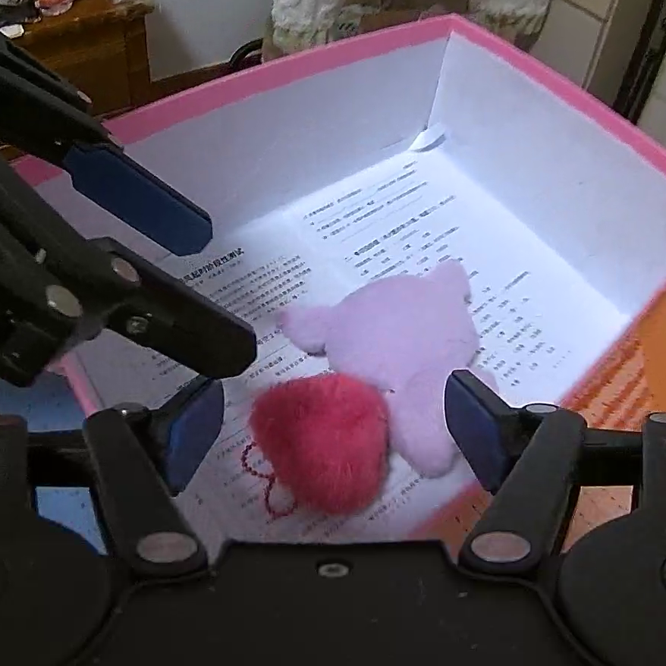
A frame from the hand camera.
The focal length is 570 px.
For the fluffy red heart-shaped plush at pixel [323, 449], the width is 2.3 inches.
